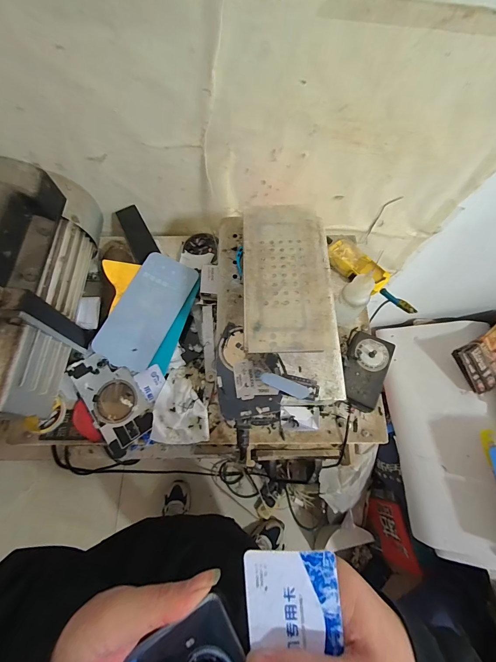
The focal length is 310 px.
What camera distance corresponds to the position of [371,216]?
527 mm

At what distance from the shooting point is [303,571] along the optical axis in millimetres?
180

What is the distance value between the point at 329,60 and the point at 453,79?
5.64 inches

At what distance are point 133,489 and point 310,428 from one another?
1.237 m

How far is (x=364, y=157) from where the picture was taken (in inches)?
16.92

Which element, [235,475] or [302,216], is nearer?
[302,216]

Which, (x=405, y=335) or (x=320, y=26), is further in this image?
(x=405, y=335)

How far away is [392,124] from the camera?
1.277ft

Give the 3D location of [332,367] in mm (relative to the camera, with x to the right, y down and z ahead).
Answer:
(90, 39, 326)

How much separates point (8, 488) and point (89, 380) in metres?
1.335

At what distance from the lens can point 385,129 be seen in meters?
0.396

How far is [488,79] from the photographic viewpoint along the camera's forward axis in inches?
13.44

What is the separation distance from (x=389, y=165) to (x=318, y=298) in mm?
284

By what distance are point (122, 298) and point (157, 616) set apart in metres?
0.337

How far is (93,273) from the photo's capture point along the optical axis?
46.2 cm

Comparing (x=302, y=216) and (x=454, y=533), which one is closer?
(x=302, y=216)

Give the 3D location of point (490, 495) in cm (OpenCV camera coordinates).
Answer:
(57.6, 39.1, 72.6)

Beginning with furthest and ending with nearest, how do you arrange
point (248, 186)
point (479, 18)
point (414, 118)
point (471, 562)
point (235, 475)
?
point (235, 475), point (471, 562), point (248, 186), point (414, 118), point (479, 18)

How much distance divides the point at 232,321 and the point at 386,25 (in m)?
0.330

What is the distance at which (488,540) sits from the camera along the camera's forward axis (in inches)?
28.01

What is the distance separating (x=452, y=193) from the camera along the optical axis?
48.3cm

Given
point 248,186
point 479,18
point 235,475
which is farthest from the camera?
point 235,475

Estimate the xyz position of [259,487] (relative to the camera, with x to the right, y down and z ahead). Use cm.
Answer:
(4.7, 66.1, 129.7)
